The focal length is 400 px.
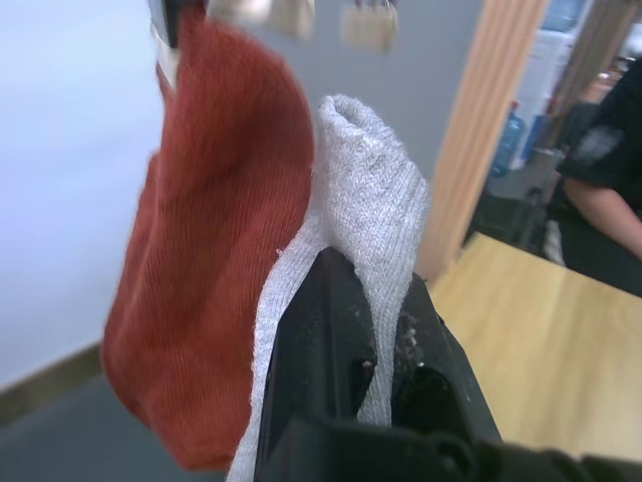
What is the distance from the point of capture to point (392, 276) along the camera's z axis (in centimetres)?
7.0

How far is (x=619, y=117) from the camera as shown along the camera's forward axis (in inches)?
32.33

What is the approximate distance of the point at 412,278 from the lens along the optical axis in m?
0.075

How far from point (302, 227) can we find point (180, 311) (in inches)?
1.70

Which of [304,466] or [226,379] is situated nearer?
[304,466]

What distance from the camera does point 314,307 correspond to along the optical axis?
0.209ft

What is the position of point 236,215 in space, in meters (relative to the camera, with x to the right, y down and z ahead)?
(-0.022, -0.006, 0.103)

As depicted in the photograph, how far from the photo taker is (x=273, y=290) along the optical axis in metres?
0.088

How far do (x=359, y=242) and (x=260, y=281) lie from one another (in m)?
0.036

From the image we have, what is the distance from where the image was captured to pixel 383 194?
72mm

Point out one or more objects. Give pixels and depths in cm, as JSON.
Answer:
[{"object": "light grey sock", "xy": [372, 202], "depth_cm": 7.2}]

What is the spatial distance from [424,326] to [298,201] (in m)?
0.047

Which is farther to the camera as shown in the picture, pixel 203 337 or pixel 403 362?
pixel 203 337

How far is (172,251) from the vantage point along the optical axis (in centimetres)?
10.2

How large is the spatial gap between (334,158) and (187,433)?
0.285 ft

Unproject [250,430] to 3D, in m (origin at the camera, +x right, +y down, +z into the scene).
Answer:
(-0.014, 0.037, 0.076)

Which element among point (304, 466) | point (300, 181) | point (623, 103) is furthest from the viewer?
point (623, 103)

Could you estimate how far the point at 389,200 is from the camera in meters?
0.072
